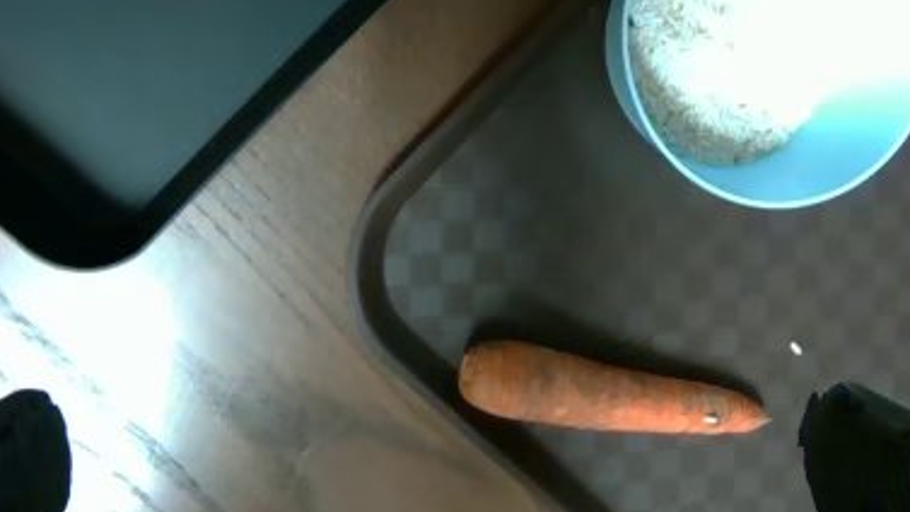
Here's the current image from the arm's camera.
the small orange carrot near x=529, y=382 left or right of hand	Right.
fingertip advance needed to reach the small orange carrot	5.8 inches.
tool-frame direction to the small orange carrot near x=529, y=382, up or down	Down.
